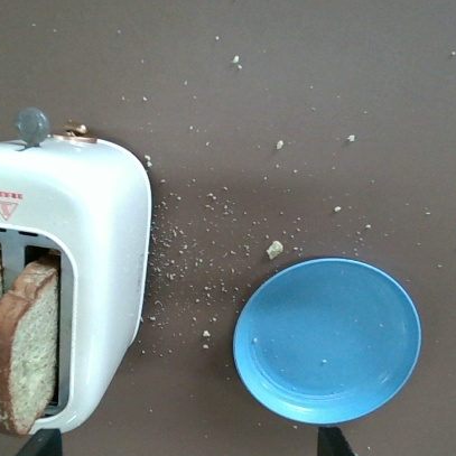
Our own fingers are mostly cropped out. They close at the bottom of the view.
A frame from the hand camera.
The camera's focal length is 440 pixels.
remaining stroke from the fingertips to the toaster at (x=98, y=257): 13.8 cm.
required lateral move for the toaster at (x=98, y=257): Left.
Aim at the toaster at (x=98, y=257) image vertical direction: Up.
